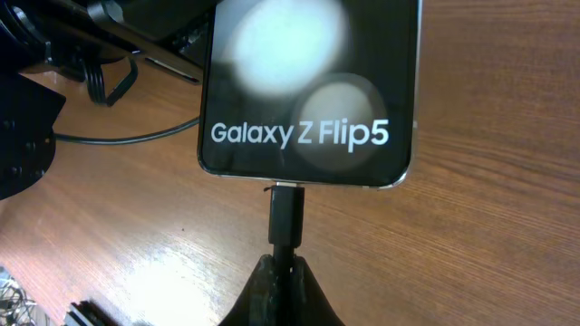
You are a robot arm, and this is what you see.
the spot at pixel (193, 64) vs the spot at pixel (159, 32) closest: spot at pixel (159, 32)
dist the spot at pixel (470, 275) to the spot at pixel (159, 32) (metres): 0.289
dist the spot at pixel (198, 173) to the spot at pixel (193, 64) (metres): 0.292
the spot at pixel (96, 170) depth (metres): 0.513
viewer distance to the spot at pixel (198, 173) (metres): 0.411
